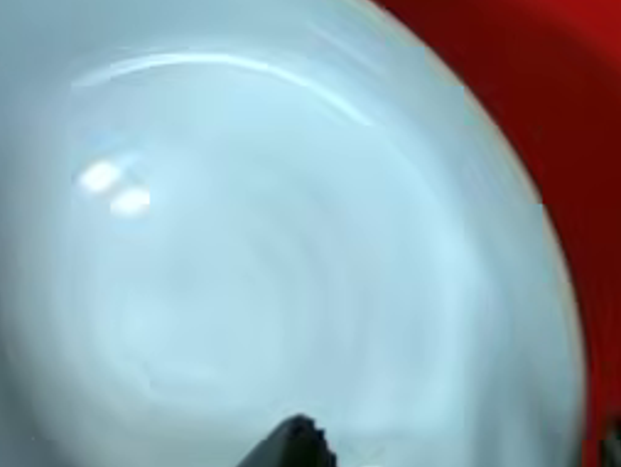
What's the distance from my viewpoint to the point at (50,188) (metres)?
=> 0.134 metres
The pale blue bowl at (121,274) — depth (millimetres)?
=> 137 millimetres
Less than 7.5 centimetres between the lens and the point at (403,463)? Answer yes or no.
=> no
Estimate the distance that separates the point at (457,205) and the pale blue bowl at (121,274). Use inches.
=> 2.2 inches
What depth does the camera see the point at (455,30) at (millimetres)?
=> 135 millimetres
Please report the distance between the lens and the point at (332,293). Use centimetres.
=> 13.0 centimetres
